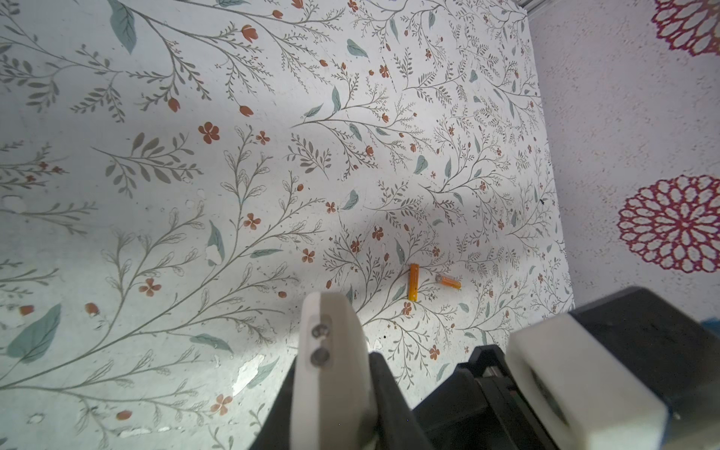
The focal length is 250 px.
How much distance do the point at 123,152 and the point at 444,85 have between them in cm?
42.0

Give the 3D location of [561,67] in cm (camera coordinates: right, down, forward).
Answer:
(52.6, -34.0, 59.0)

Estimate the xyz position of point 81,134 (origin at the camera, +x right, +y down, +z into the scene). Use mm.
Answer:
(-179, -58, 175)

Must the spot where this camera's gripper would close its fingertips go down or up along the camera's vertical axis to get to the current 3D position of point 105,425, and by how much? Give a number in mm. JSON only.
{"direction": "down", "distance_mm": 76}

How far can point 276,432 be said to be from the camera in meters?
0.062

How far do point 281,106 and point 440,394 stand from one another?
0.836 feet

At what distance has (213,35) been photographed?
0.745 ft

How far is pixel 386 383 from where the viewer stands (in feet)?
0.238

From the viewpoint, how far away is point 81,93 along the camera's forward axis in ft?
0.582

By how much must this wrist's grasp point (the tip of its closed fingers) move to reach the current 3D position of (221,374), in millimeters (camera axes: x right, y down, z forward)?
(-94, 64, 110)

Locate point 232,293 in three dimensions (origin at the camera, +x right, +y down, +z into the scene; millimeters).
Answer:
(-90, 56, 214)

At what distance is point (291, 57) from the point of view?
26.5 centimetres

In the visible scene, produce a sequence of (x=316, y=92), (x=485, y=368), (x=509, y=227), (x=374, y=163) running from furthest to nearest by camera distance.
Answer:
1. (x=509, y=227)
2. (x=374, y=163)
3. (x=316, y=92)
4. (x=485, y=368)

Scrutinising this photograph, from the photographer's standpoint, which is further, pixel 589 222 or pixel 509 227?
pixel 589 222

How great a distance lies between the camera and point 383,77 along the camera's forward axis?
331 millimetres

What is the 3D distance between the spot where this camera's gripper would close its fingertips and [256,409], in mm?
170

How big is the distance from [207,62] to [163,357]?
229 millimetres

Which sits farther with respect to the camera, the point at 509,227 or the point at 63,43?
the point at 509,227

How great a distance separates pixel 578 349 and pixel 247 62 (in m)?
0.290

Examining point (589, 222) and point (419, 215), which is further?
point (589, 222)

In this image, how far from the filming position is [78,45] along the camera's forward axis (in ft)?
0.587

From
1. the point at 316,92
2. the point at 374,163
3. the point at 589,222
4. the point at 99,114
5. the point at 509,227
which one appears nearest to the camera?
the point at 99,114

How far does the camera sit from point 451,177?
1.258ft

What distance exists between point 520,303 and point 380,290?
0.327 meters

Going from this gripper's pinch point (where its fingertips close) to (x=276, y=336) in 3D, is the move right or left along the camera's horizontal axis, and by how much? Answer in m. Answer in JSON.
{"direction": "left", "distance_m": 0.055}

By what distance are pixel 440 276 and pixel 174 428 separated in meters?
0.315

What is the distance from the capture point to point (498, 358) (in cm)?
15.2
